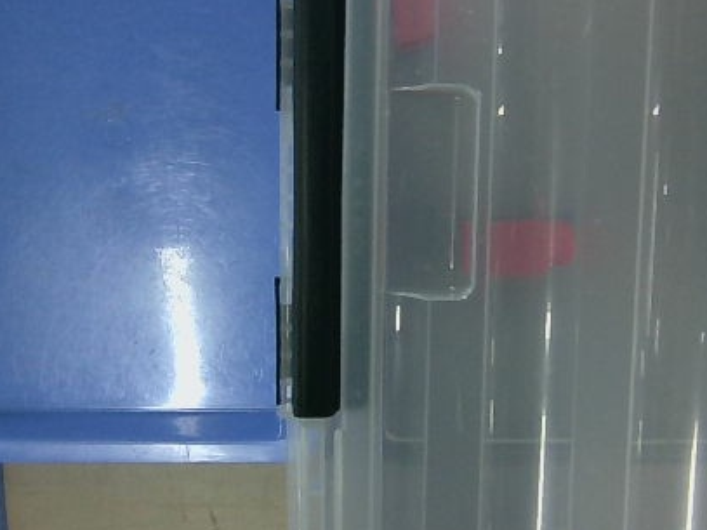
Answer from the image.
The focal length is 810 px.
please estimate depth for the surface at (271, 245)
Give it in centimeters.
Roughly 49.3 cm from the viewpoint.

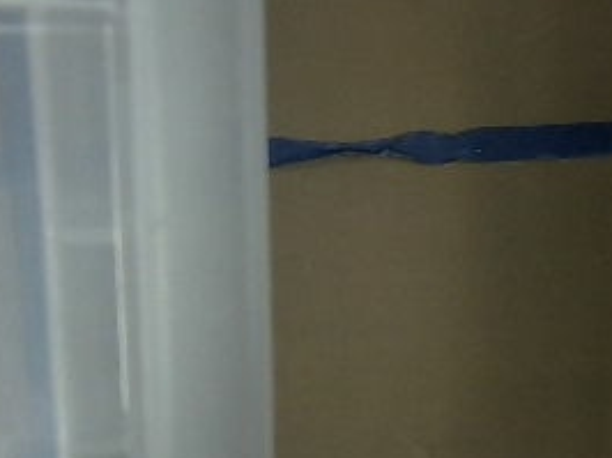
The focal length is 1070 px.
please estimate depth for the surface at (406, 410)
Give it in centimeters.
Roughly 32.2 cm from the viewpoint.

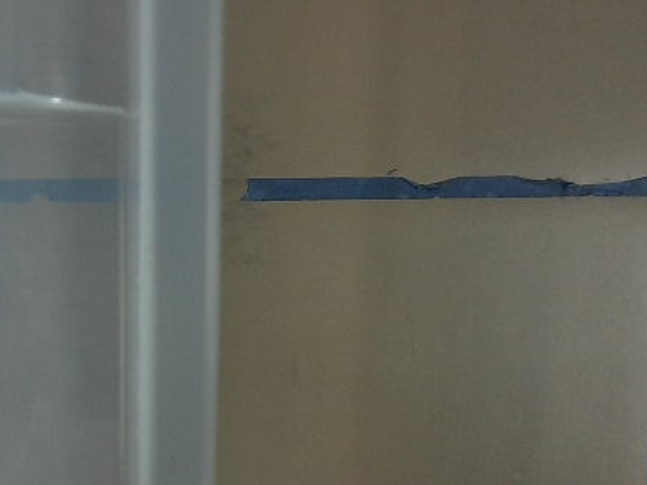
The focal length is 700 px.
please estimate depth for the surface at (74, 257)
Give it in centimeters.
Roughly 31.0 cm from the viewpoint.

